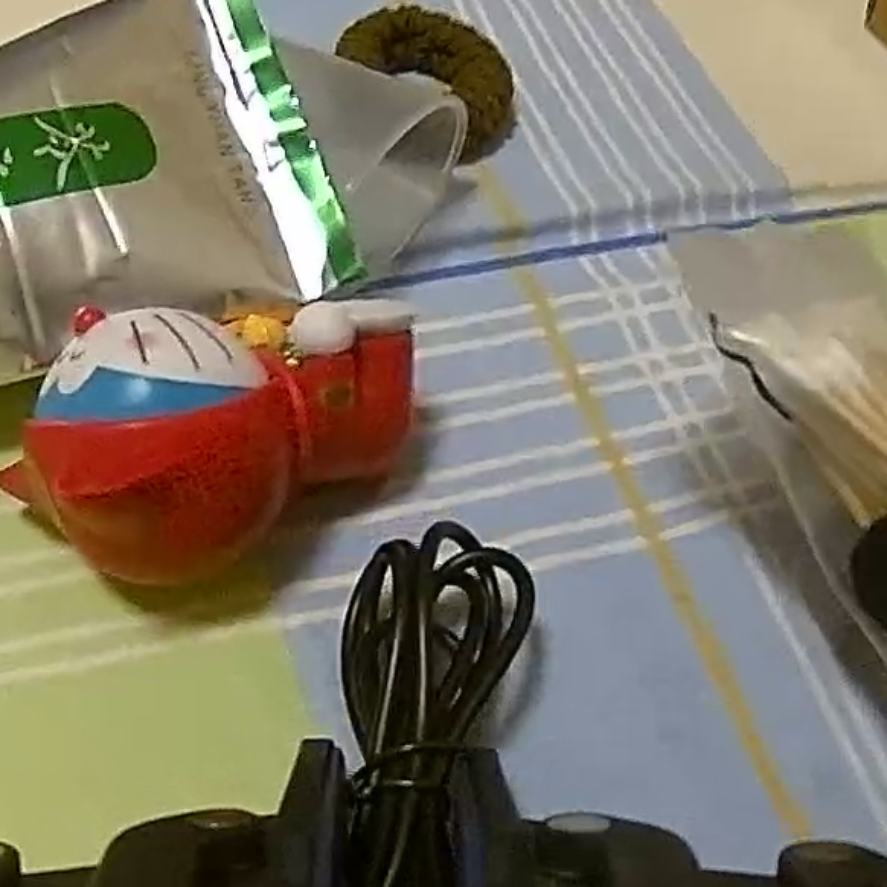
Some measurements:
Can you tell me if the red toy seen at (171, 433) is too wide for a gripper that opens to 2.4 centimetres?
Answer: Yes.
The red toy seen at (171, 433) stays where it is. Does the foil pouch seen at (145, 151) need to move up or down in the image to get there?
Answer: Down.
